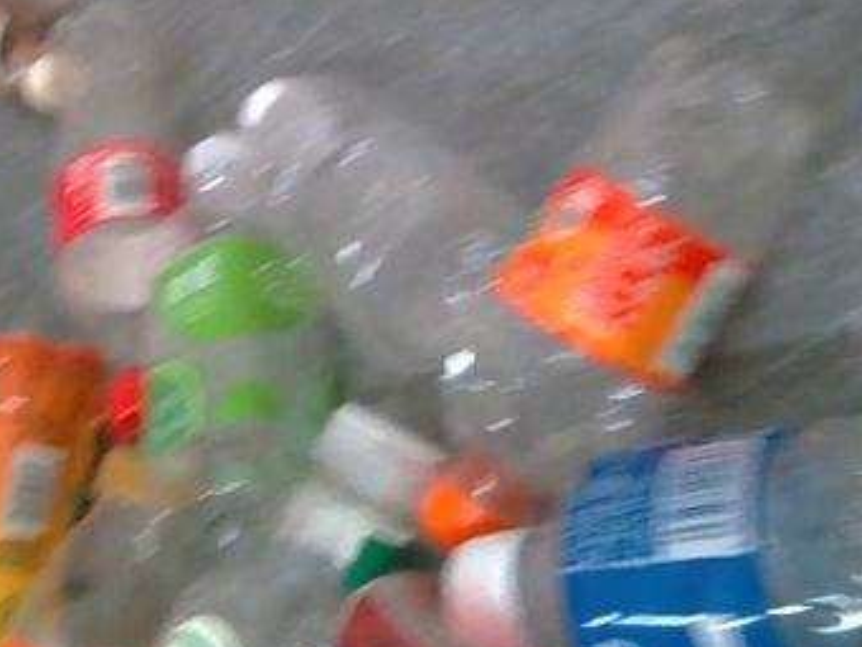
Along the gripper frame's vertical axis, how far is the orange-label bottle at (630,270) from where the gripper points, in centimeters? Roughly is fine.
down by 6 centimeters
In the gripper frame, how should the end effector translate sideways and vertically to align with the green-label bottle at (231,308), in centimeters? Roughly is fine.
left by 5 centimeters, then down by 12 centimeters
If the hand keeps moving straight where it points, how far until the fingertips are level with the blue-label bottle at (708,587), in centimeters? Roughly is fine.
7 centimeters
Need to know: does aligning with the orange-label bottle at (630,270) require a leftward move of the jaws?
no
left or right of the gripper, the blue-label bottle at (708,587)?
right
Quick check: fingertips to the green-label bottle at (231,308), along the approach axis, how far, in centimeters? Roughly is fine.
22 centimeters
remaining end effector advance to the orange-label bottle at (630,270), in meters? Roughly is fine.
0.15 meters
